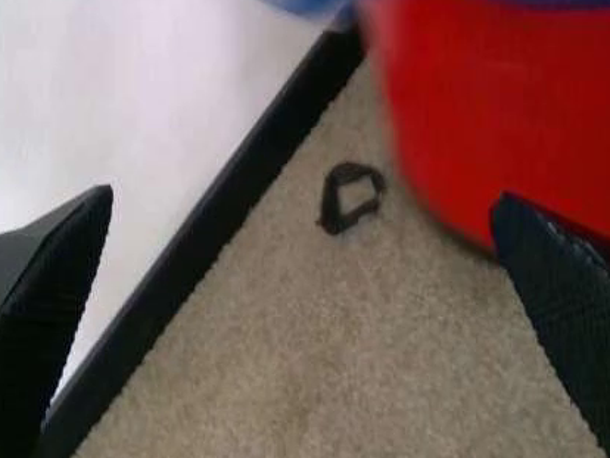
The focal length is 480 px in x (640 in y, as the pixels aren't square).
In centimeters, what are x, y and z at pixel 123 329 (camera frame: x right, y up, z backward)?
(-18.0, -7.5, -46.2)

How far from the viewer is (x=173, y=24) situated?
40.3cm

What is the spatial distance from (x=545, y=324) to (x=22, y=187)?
1.321 feet

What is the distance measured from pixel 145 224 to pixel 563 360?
40.1 centimetres

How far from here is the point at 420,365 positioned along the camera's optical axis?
33.2cm

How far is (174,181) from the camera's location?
449 mm

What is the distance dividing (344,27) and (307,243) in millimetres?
176

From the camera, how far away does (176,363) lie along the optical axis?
1.490 feet

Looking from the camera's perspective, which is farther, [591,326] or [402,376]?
[402,376]

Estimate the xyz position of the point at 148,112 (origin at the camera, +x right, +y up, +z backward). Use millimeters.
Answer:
(-140, 78, -416)

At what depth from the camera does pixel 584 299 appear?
0.097 metres

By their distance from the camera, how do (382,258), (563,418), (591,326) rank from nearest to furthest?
(591,326) < (563,418) < (382,258)

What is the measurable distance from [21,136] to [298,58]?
0.843ft

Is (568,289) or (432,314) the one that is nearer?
(568,289)

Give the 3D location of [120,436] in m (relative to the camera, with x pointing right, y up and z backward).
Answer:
(-0.178, -0.150, -0.451)

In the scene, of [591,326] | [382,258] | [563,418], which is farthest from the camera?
[382,258]

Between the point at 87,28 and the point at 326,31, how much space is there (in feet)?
0.744

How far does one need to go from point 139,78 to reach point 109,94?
2.7 cm

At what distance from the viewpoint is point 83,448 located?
1.541 ft

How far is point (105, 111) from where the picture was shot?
0.398 m

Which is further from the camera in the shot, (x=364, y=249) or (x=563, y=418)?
(x=364, y=249)

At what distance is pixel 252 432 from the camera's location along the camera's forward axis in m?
0.375

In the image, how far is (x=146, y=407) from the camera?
449 mm
